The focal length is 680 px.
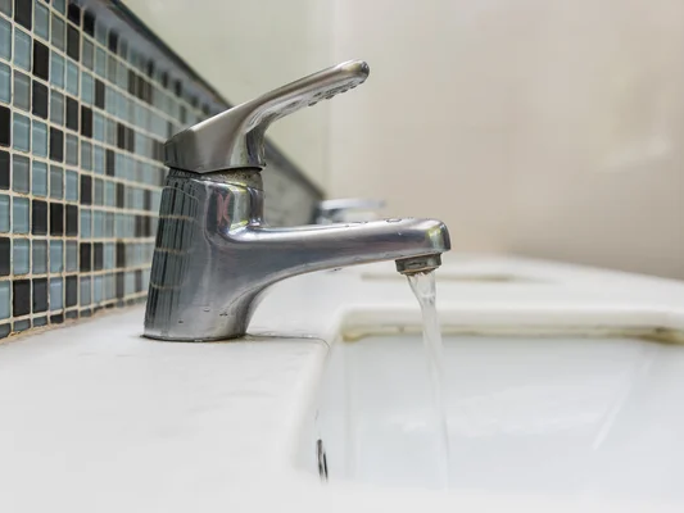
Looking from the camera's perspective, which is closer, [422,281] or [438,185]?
[422,281]

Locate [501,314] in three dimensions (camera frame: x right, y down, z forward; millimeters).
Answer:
(127, 46, 545)

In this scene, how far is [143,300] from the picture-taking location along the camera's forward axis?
1.83 ft

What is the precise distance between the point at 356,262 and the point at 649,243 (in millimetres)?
1663

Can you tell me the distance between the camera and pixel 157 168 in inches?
22.5

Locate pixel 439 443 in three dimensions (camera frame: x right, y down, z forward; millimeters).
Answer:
(64, 122, 449)

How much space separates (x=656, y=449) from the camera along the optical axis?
438 mm

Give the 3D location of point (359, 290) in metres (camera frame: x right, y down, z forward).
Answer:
(0.02, 0.04, 0.73)

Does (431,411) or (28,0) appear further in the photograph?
(431,411)

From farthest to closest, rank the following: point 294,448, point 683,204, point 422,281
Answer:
point 683,204 → point 422,281 → point 294,448

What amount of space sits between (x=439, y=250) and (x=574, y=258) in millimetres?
1660

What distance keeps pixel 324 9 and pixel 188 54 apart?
1129 millimetres

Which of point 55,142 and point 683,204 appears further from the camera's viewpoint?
point 683,204

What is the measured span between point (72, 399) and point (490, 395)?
0.33 m

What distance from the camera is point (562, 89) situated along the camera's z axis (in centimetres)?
190

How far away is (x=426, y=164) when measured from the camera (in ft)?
6.50

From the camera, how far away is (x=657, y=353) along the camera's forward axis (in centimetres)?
54

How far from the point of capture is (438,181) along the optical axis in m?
1.97

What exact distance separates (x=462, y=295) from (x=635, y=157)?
4.37 ft

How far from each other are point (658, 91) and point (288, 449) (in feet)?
6.04

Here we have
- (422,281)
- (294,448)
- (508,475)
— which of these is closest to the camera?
(294,448)

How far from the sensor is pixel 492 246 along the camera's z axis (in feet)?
6.45

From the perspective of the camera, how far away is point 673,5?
1775 millimetres
